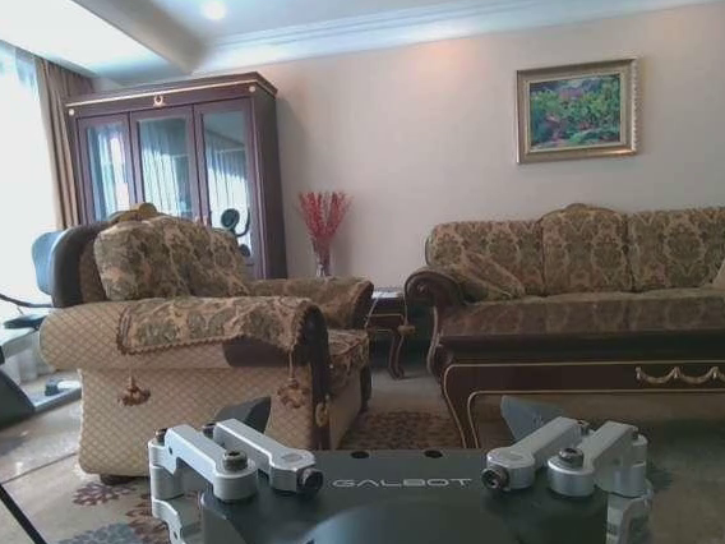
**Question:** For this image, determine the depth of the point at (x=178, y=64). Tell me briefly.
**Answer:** The depth at the point at (x=178, y=64) is 3.90 meters.

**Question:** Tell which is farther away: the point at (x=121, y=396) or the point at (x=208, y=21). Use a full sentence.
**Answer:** When the point at (x=121, y=396) and the point at (x=208, y=21) are compared by camera distance, the farther is the point at (x=208, y=21).

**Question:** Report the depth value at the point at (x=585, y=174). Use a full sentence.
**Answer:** The camera is separated from the point at (x=585, y=174) by 3.56 meters.

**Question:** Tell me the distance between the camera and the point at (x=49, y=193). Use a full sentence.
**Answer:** The distance between the lens and the point at (x=49, y=193) is 3.74 meters.

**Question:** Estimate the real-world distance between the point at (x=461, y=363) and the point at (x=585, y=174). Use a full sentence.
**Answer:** The estimated distance from the point at (x=585, y=174) to the point at (x=461, y=363) is 2.46 meters.

